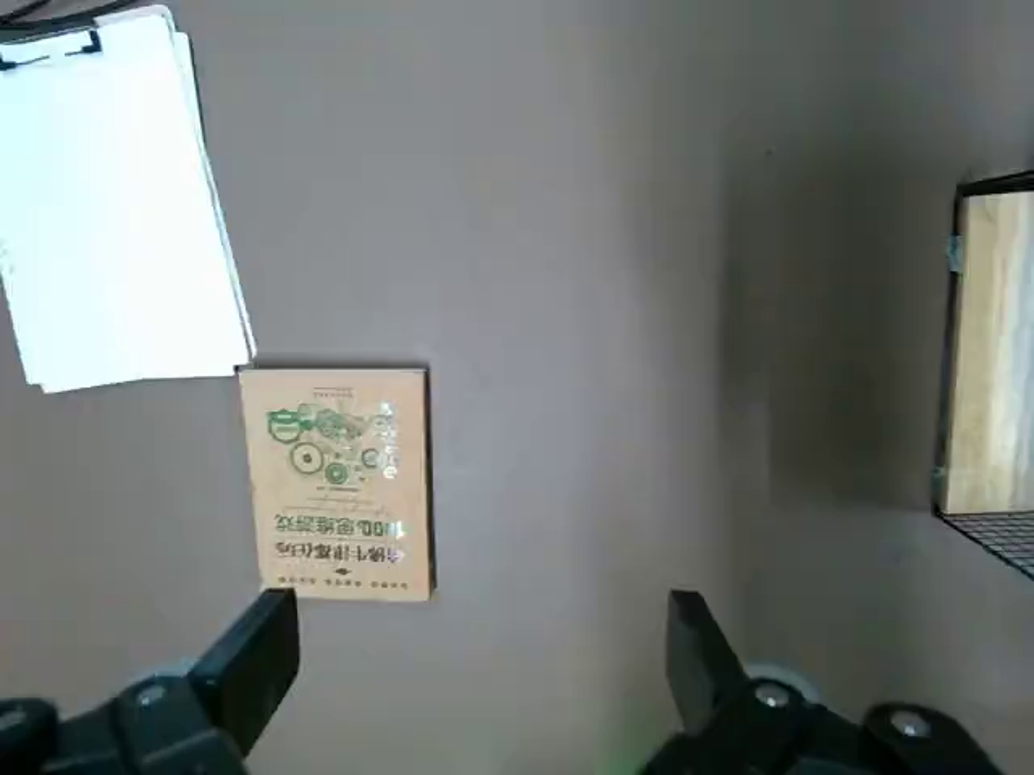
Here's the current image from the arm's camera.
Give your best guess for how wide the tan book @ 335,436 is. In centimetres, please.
Just about 17.3 centimetres.
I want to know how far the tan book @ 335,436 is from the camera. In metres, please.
Depth: 0.588 metres.
